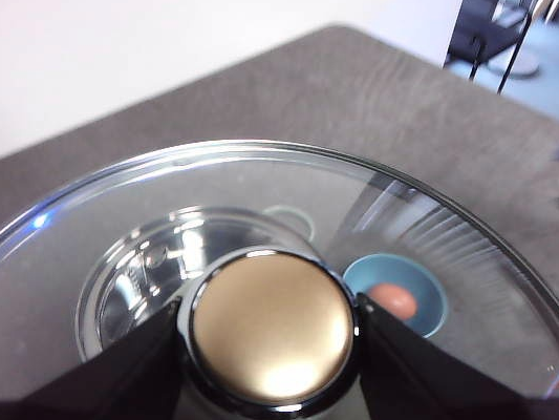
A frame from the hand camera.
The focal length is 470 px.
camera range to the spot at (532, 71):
2642 millimetres
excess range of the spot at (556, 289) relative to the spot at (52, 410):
569 millimetres
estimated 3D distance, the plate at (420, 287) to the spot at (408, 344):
503 millimetres
